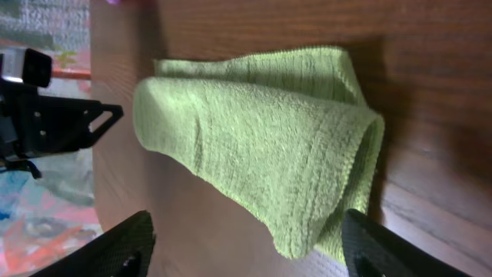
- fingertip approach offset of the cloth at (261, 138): 7 cm.
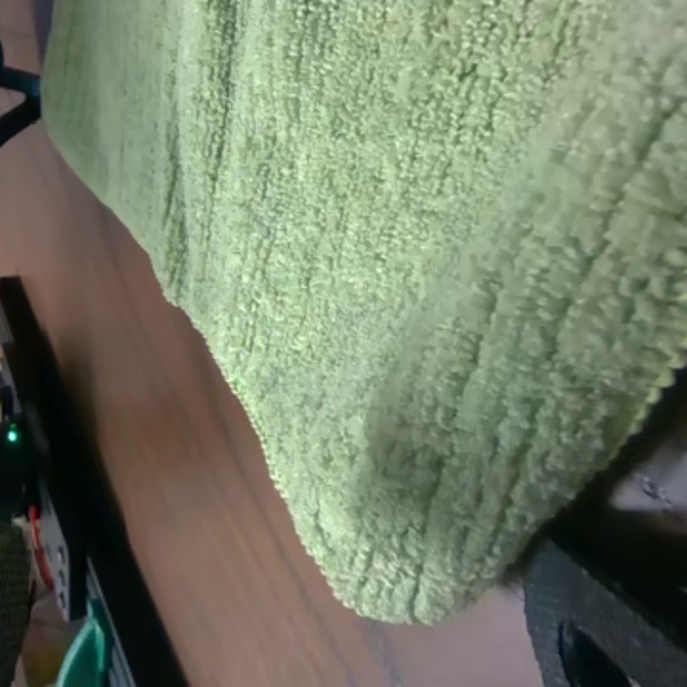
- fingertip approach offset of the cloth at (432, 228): 3 cm.
